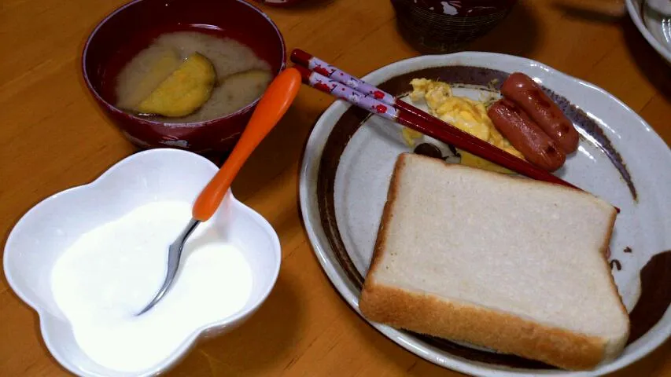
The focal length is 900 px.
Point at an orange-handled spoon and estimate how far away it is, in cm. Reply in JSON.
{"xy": [232, 165], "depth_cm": 39.3}
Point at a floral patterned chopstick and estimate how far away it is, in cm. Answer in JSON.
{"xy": [426, 126], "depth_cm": 45.9}
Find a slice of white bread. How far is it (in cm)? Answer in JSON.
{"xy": [495, 264], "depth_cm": 41.8}
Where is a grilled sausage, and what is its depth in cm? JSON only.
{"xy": [541, 110], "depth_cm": 47.4}
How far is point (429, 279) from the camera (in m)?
0.411
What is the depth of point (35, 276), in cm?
37.8
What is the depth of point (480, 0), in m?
0.477
